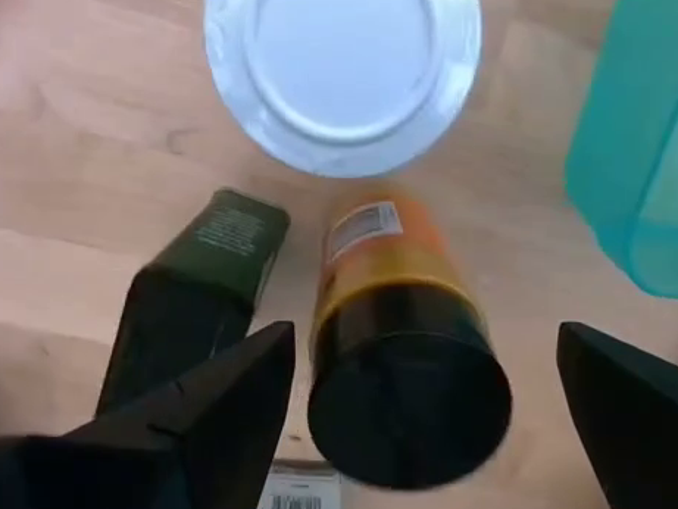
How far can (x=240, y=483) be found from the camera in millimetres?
79

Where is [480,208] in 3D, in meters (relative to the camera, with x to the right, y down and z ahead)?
(0.059, -0.019, 0.195)

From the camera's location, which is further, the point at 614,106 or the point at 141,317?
the point at 614,106

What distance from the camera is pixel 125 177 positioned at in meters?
0.19

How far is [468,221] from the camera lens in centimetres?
19.7

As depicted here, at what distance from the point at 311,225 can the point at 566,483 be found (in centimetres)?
20.4

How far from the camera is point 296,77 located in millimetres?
76

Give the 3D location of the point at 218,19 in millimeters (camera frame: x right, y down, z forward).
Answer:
(-18, -36, 74)

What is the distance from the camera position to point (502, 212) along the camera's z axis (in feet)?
0.64

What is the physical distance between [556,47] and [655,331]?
0.464ft

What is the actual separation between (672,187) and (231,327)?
0.609 ft

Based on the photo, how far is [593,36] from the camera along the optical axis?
168mm

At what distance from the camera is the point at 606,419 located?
82 millimetres

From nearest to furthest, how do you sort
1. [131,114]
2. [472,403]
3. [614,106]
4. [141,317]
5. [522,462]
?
[472,403]
[141,317]
[614,106]
[131,114]
[522,462]

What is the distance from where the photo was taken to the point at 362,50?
74 millimetres

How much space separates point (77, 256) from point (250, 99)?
0.16 m

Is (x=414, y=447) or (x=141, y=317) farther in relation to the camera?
(x=141, y=317)

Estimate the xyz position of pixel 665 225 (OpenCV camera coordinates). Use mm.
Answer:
(141, -12, 192)

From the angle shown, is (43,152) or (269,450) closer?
(269,450)

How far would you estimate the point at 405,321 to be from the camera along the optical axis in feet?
0.33

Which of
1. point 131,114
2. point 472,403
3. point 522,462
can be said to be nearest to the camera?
point 472,403

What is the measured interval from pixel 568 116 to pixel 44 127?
0.20m

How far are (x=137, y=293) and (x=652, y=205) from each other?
19.8 cm
